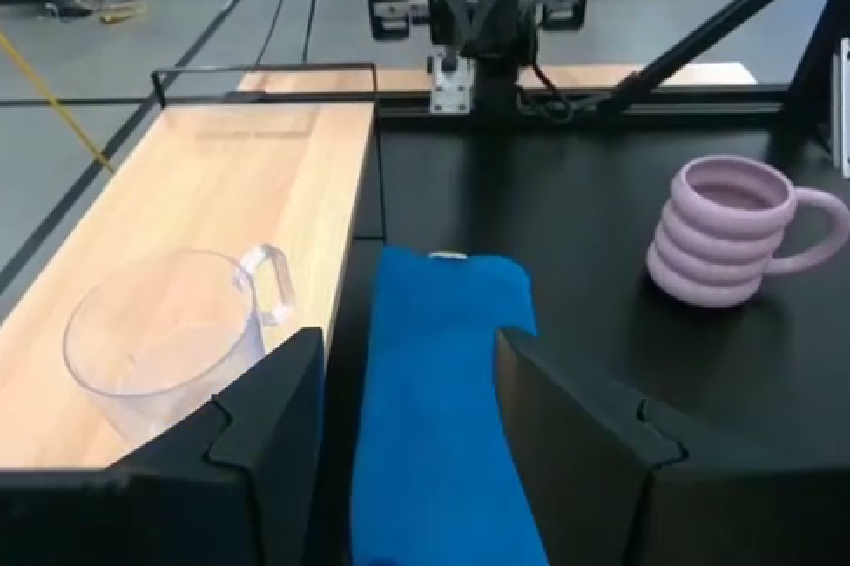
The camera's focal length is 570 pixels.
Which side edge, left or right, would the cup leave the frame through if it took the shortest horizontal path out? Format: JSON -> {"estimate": "left"}
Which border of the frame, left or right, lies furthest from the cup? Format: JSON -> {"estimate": "right"}
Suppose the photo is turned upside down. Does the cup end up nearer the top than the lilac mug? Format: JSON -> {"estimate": "yes"}
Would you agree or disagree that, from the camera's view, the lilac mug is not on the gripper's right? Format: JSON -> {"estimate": "disagree"}
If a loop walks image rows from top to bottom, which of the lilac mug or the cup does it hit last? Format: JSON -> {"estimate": "the cup"}
